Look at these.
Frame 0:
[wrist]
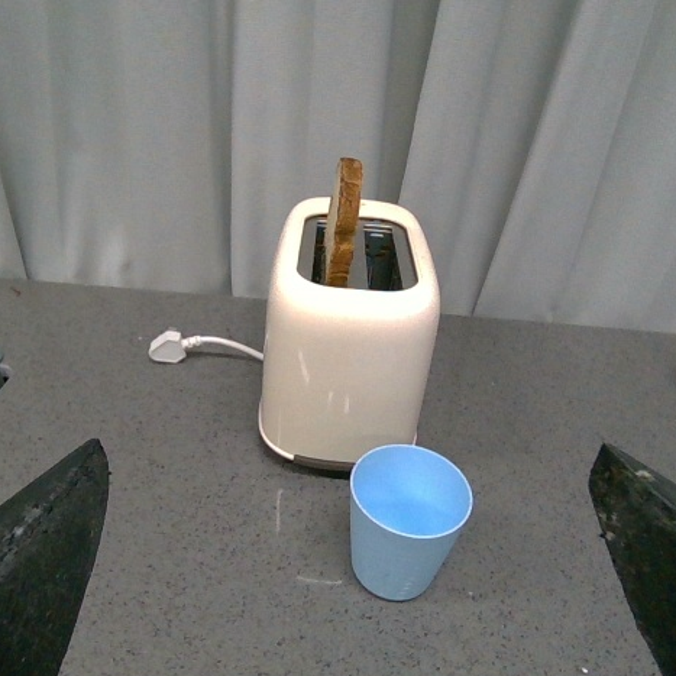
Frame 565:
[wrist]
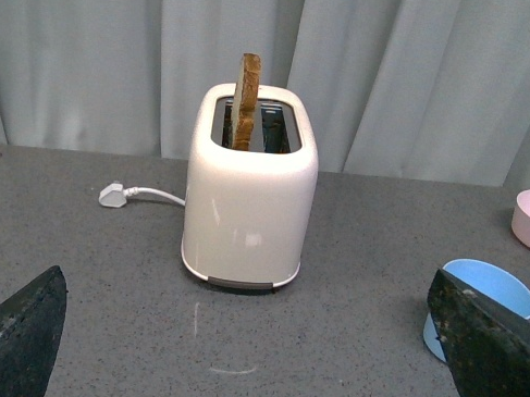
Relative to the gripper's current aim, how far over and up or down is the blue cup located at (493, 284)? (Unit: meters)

Move the gripper 0.270 m to the right and 0.210 m down.

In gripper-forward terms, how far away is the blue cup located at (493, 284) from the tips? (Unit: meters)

I'd say 0.242 m.

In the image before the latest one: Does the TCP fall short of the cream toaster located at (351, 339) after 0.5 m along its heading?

no

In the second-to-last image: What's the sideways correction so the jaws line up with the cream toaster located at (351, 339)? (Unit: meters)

Best guess: 0.032 m to the right.

